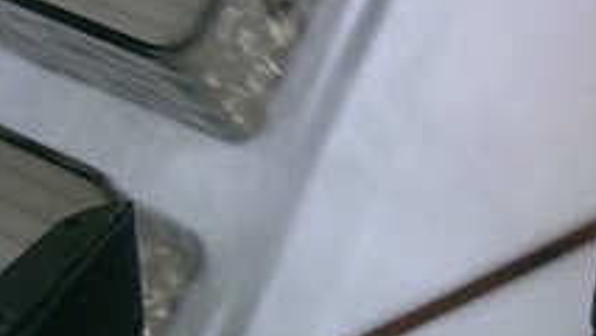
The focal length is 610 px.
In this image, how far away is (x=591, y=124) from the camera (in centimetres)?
19.9

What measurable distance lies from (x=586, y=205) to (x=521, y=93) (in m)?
0.04

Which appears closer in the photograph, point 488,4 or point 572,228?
point 572,228

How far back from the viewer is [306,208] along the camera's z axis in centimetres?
20.6

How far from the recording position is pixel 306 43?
220 millimetres

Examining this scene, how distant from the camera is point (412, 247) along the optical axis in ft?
0.65

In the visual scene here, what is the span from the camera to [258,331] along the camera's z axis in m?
0.20

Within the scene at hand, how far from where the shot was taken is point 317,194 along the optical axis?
0.21 meters

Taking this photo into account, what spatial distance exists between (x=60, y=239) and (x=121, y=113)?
0.486 ft

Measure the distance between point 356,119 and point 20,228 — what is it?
4.86 inches

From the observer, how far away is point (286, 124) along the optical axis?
0.21 metres

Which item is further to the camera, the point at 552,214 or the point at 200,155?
the point at 200,155

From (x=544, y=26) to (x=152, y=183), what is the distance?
14.7cm

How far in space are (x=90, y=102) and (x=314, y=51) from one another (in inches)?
3.31

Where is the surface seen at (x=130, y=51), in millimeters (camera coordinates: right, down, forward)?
(-39, -27, 143)

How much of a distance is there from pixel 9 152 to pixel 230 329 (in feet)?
0.34

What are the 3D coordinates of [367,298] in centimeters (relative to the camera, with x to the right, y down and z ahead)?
(2.3, 4.2, 19.6)

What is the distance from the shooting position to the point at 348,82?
0.21 meters

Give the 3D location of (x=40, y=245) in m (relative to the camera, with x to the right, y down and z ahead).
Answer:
(-0.034, 0.010, 0.081)

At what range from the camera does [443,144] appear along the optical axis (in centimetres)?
20.4
